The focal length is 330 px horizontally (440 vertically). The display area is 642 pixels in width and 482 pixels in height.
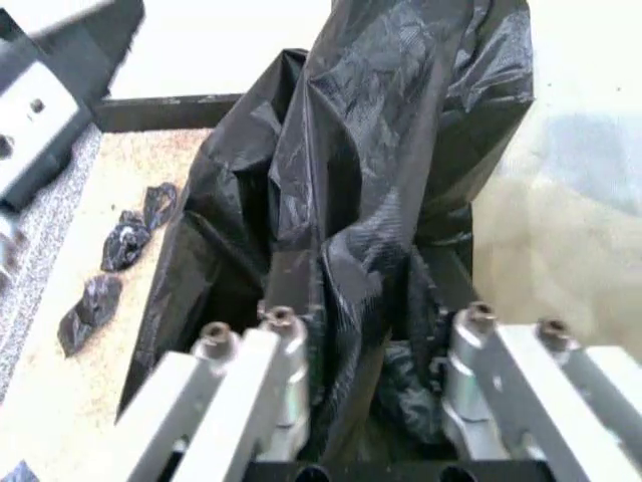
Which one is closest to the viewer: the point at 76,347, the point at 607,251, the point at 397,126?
the point at 397,126

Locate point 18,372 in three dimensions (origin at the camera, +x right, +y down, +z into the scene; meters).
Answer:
(-0.432, 0.141, 0.463)

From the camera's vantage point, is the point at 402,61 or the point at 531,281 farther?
the point at 531,281

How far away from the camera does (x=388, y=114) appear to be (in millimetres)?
122

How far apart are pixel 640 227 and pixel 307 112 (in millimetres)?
442

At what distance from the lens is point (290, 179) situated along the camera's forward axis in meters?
0.136

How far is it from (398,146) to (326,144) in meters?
0.028

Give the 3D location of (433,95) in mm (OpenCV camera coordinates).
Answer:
(43, -40, 120)

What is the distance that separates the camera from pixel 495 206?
412 millimetres

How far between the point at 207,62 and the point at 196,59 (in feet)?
0.052

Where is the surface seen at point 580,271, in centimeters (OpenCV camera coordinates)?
(29.9, 2.6, 36.6)

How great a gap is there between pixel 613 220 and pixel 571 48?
157 millimetres

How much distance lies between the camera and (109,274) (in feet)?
1.636

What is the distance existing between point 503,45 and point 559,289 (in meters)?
0.326

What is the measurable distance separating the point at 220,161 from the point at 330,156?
0.182ft

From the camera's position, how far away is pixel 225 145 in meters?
0.154

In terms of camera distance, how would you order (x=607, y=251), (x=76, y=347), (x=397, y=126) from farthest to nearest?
(x=76, y=347), (x=607, y=251), (x=397, y=126)

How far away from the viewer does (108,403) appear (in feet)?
1.403

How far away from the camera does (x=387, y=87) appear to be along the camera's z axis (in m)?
0.123

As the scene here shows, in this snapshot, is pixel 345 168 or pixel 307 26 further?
pixel 307 26

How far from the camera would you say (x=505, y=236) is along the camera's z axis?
396 mm

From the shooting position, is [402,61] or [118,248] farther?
[118,248]

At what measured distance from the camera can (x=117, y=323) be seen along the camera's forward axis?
0.470 m
